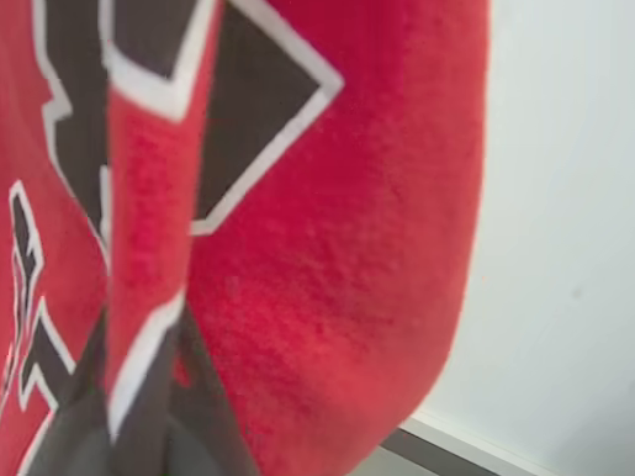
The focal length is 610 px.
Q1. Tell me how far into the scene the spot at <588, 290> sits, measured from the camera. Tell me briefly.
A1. The depth of the spot at <588, 290> is 58.5 cm.

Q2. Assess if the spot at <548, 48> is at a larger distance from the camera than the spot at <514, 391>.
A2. Nope.

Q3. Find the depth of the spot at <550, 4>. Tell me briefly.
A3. The spot at <550, 4> lies at roughly 51.1 cm from the camera.

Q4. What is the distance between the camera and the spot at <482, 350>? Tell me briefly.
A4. Measured from the camera, the spot at <482, 350> is 64.3 cm away.

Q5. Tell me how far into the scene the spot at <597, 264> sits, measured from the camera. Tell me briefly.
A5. From where the picture was taken, the spot at <597, 264> is about 57.4 cm away.

